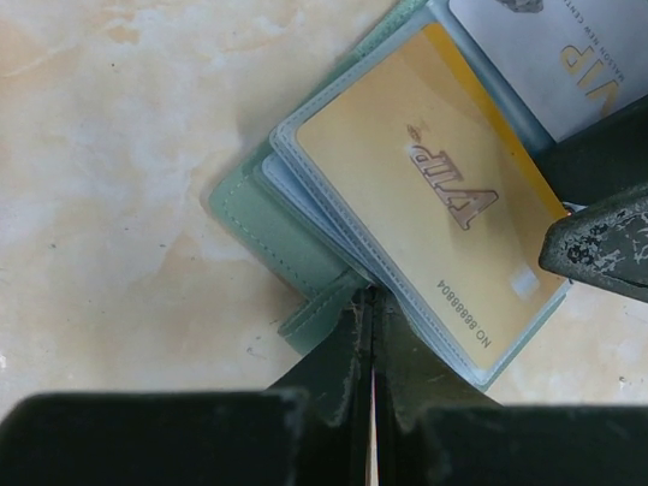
Prompt: Is the spot at pixel [37, 430] nearer to the camera than the spot at pixel [12, 86], or the other way round?
(A) the spot at pixel [12, 86] (B) the spot at pixel [37, 430]
Response: (B) the spot at pixel [37, 430]

Prompt: What's the camera's distance to the spot at pixel [571, 147]?
(A) 60 mm (B) 38 mm (C) 149 mm (D) 95 mm
Response: (C) 149 mm

Prompt: Estimate depth: the spot at pixel [474, 297].
(A) 68 mm (B) 649 mm (C) 306 mm (D) 144 mm
Response: (D) 144 mm

Prompt: The spot at pixel [417, 196] is how far from the camera?
(A) 245 mm (B) 139 mm
Response: (B) 139 mm

Prompt: What distance is the spot at pixel [244, 373] from the camera at?
(A) 84 mm (B) 152 mm
Response: (B) 152 mm

